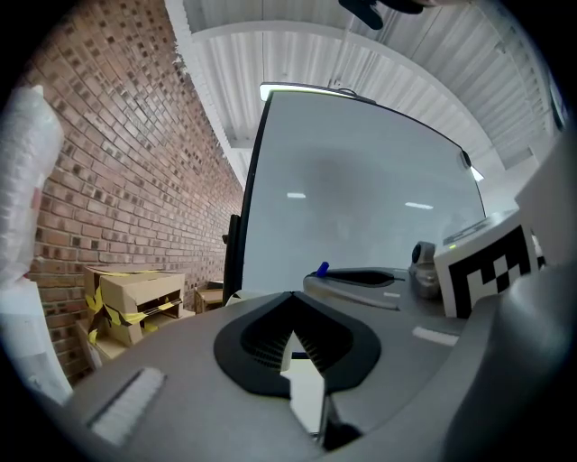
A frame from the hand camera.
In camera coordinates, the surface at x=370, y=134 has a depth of 38 centimetres.
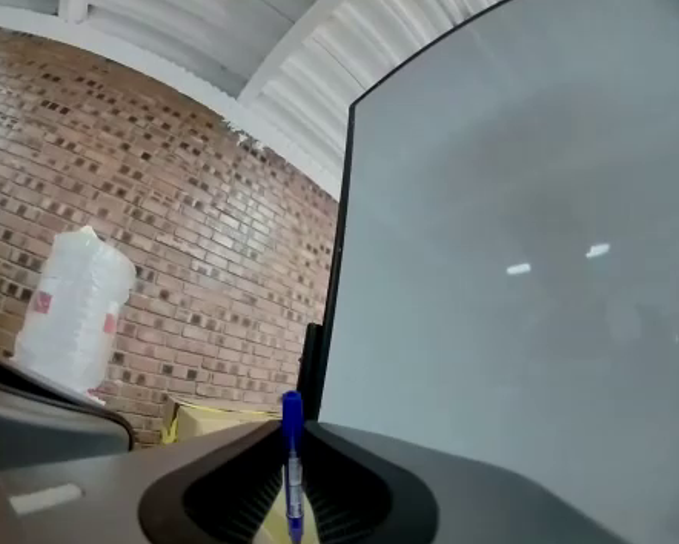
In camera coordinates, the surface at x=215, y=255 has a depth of 103 centimetres.
